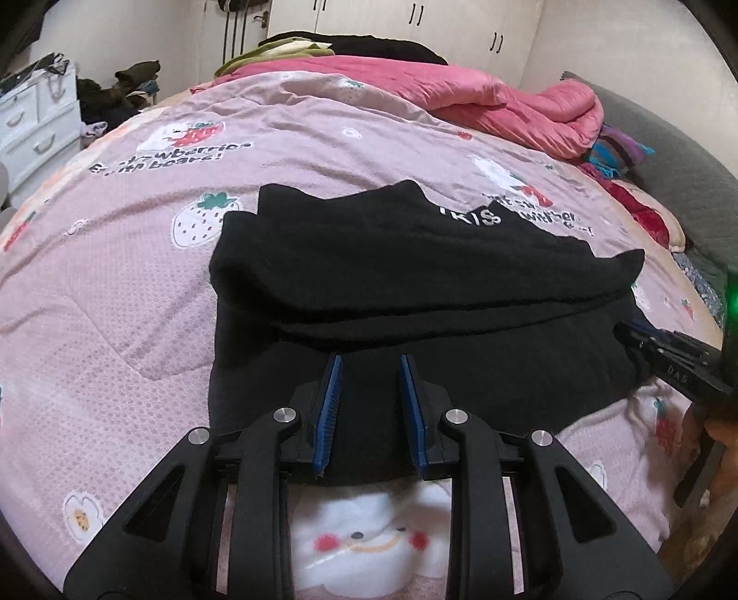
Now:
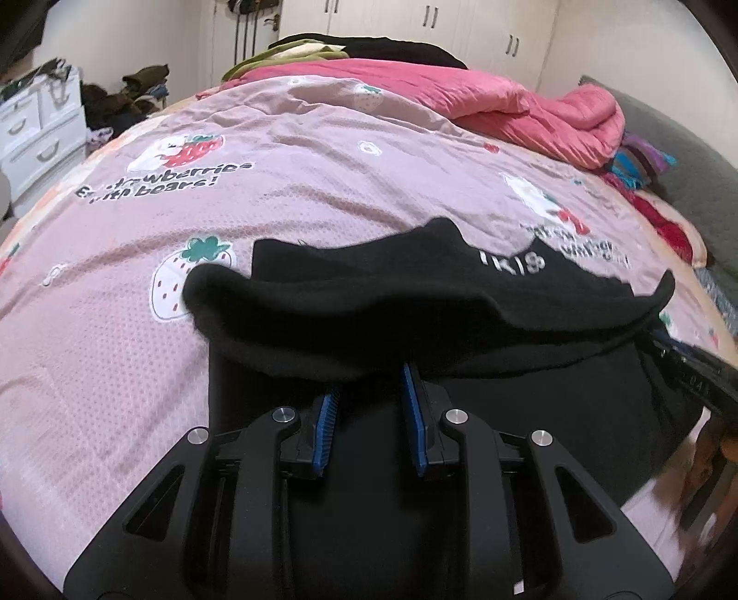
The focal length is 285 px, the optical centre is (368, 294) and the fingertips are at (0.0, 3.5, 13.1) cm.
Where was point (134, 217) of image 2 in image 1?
[150, 183]
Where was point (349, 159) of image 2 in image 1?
[333, 139]
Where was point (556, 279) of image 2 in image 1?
[511, 234]
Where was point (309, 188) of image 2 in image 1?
[300, 160]
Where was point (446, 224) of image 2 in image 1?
[411, 185]
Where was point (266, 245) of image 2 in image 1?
[271, 188]
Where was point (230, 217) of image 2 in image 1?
[236, 180]
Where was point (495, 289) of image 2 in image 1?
[455, 239]
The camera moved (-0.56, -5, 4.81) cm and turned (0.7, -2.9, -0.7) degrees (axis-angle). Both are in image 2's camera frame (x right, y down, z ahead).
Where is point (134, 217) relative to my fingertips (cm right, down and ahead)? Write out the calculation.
Same point in image 1: (150, 183)
Lens distortion: significant, but it mostly cancels in the depth
Corrected for the turn = (150, 183) rotated by (-0.7, 2.9, 0.7) degrees = (174, 188)
Parallax in x = 174 - 134 = 40 px
Pixels from centre = 174 - 368 = -194 px
Depth = (focal length * move right - pixels from centre * move ahead) / parallax = (285 * (-0.56) - (-194) * 4.81) / 40 = (-159.6 - (-933.14)) / 40 = 773.54 / 40 = 19.3 cm
Right of the camera ≈ -22.0 cm
Down from the camera ≈ -7.2 cm
From the fingertips = (right, down, depth) - fingertips = (-22.0, -7.2, 19.3) - (0.0, 3.5, 13.1) = (-22.0, -10.7, 6.2) cm
Is that point where the fingertips would close? no
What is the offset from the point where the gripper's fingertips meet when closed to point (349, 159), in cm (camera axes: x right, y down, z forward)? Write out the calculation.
Same point in image 1: (333, 139)
Lens distortion: too large to triangulate
Depth ≈ 29.8 cm
Right of the camera ≈ -2.2 cm
Down from the camera ≈ -15.3 cm
From the fingertips = (right, down, depth) - fingertips = (-2.2, -15.3, 29.8) - (0.0, 3.5, 13.1) = (-2.2, -18.8, 16.7) cm
Is that point where the fingertips would close? no
